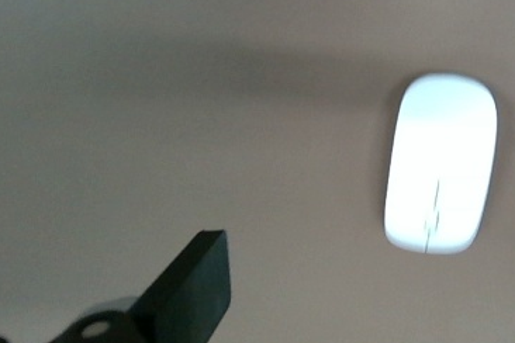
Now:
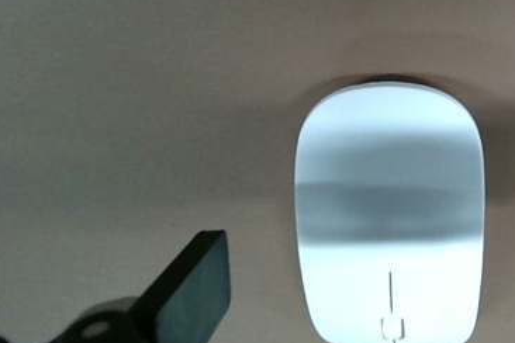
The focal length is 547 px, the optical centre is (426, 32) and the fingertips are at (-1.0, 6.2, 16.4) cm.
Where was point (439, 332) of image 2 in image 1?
[457, 230]
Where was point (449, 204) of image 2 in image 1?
[475, 148]
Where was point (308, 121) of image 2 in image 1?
[408, 91]
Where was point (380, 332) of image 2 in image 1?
[423, 222]
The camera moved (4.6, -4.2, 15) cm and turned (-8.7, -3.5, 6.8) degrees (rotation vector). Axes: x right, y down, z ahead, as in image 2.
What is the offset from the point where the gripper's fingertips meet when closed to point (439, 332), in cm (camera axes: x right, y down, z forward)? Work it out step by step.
Same point in image 1: (457, 230)
Lens distortion: small
Corrected for the turn = (457, 230) rotated by (8.7, 3.5, -6.8) degrees = (506, 135)
Disparity in y = 135 − 332 = -197 px
Pixels from centre = 135 − 32 = 103 px
Depth = (focal length × move down − pixels from centre × move ahead) / disparity = (547 × (-4.2) − 103 × 15) / (-197) = (-2297.4 − 1545) / (-197) = -3842.4 / (-197) = 19.5 cm
Right of the camera = (x − centre x) × depth / focal length = (439 − 426) × 19.5 / 547 = 0.5 cm
Down from the camera = (y − centre y) × depth / focal length = (332 − 32) × 19.5 / 547 = 10.7 cm
Offset = (right, down, depth) − fingertips = (0.5, 10.7, 19.5) − (-1.0, 6.2, 16.4) = (1.5, 4.5, 3.1) cm
Is that point where the fingertips would close? no
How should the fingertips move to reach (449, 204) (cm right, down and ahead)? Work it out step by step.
Same point in image 1: (475, 148)
Lens distortion: small
Corrected for the turn = (475, 148) rotated by (8.7, 3.5, -6.8) degrees = (516, 56)
Disparity in y = 56 − 204 = -148 px
Pixels from centre = 56 − 32 = 24 px
Depth = (focal length × move down − pixels from centre × move ahead) / disparity = (547 × (-4.2) − 24 × 15) / (-148) = (-2297.4 − 360) / (-148) = -2657.4 / (-148) = 18.0 cm
Right of the camera = (x − centre x) × depth / focal length = (449 − 426) × 18.0 / 547 = 0.8 cm
Down from the camera = (y − centre y) × depth / focal length = (204 − 32) × 18.0 / 547 = 5.7 cm
Offset = (right, down, depth) − fingertips = (0.8, 5.7, 18.0) − (-1.0, 6.2, 16.4) = (1.8, -0.5, 1.6) cm
Is that point where the fingertips would close? no
